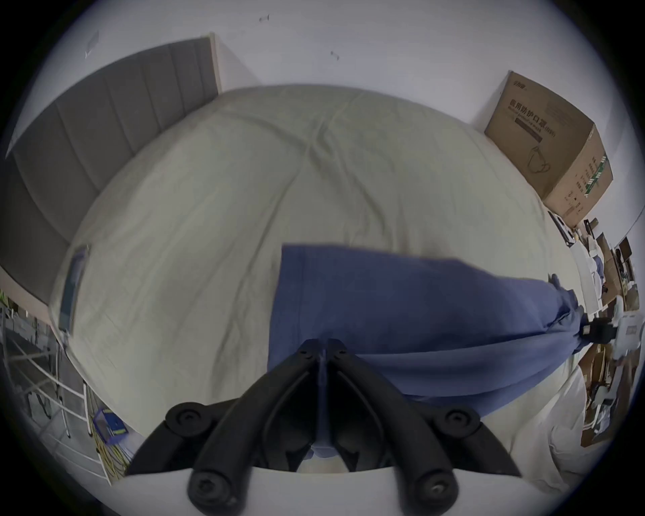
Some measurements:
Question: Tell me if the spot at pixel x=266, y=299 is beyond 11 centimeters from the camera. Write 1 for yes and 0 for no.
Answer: 1

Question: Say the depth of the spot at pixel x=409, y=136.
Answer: 37.0 centimeters

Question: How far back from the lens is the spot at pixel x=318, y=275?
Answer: 16.9 centimeters

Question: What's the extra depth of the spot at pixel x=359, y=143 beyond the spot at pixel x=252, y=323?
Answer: 16.6 centimeters

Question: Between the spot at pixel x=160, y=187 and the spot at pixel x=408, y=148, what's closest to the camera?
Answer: the spot at pixel x=160, y=187

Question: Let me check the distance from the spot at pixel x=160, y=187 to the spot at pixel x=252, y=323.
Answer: 29.3 centimeters

